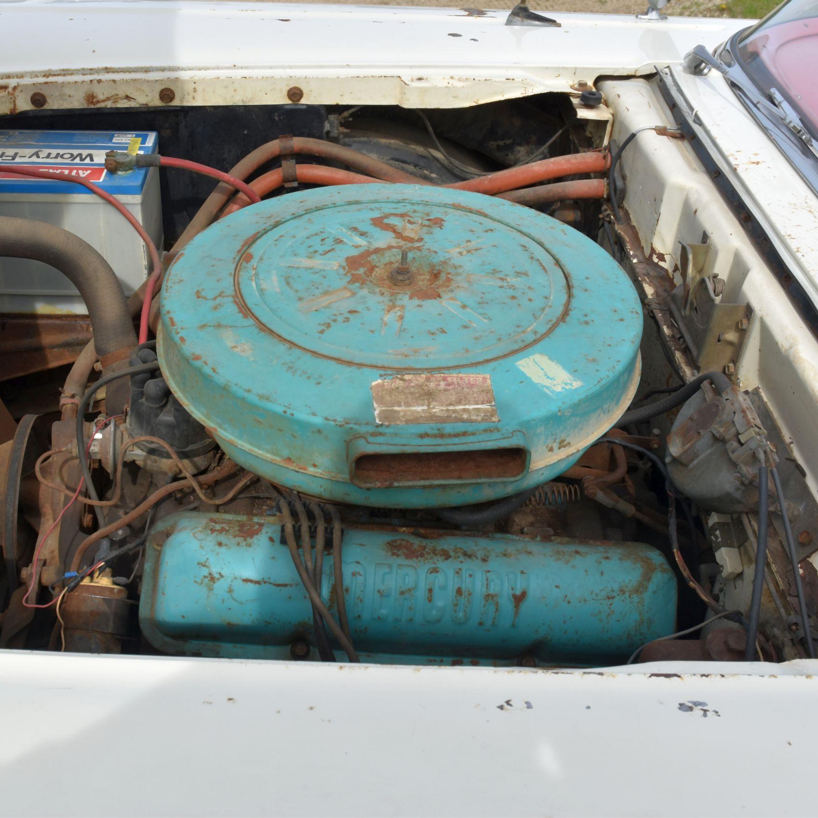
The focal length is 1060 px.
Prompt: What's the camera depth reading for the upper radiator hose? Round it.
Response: 1.3 metres.

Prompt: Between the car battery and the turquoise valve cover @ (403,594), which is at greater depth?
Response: The car battery.

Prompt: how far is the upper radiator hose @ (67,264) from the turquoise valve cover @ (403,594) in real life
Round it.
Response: 0.6 metres.

